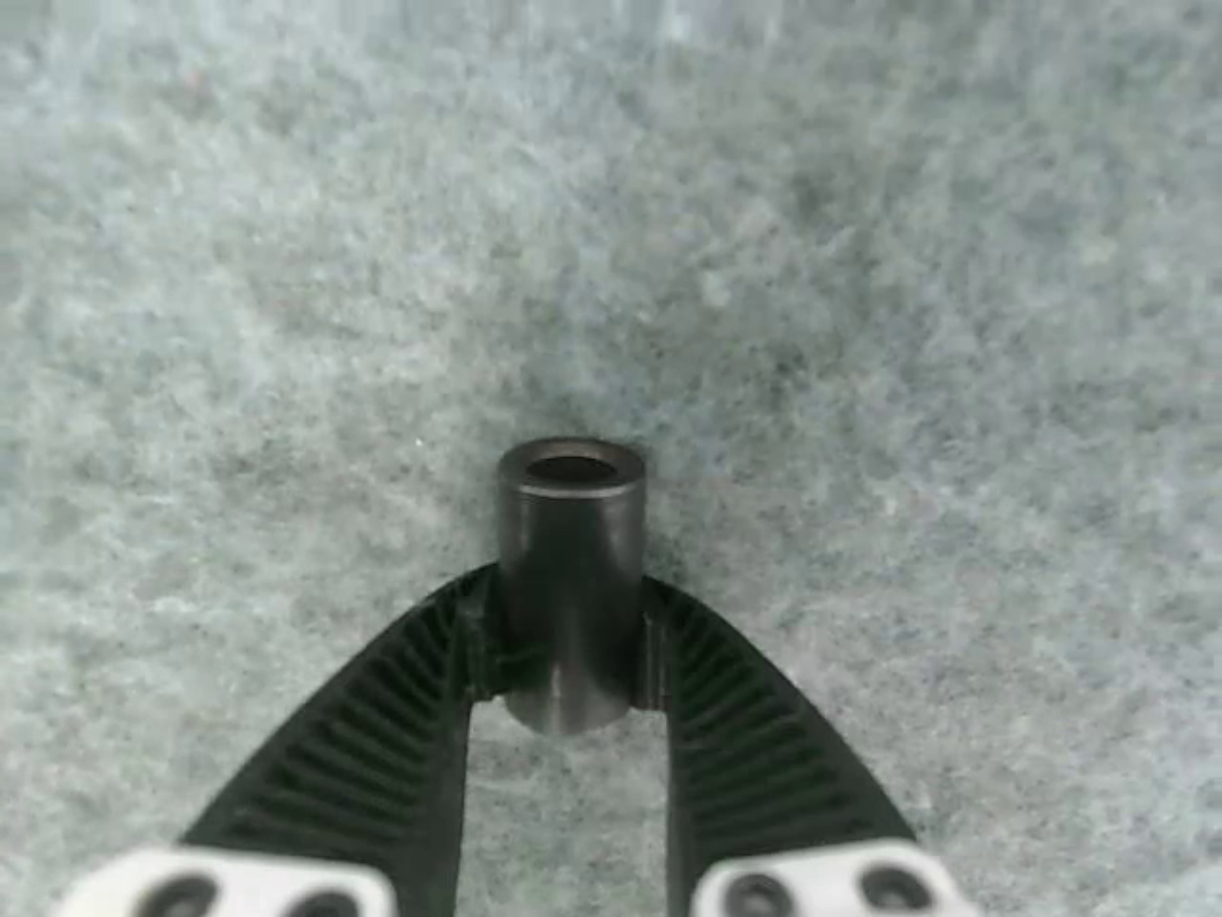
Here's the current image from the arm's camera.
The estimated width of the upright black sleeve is 0.018 m.
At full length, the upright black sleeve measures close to 0.039 m.
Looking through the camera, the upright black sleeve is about 0.103 m away.
